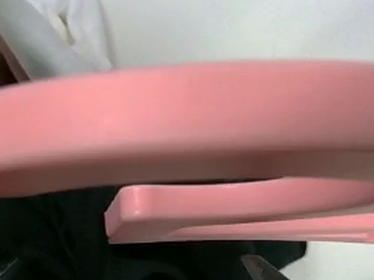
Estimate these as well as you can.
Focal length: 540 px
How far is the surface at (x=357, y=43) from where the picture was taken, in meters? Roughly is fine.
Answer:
0.56 m
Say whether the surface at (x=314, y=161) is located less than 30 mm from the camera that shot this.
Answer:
no
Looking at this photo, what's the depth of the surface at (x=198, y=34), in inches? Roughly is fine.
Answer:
22 in
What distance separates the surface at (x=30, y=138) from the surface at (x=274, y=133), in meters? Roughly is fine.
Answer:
0.03 m
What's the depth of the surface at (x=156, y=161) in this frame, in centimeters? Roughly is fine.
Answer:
6 cm
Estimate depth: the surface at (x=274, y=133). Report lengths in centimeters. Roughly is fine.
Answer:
6 cm
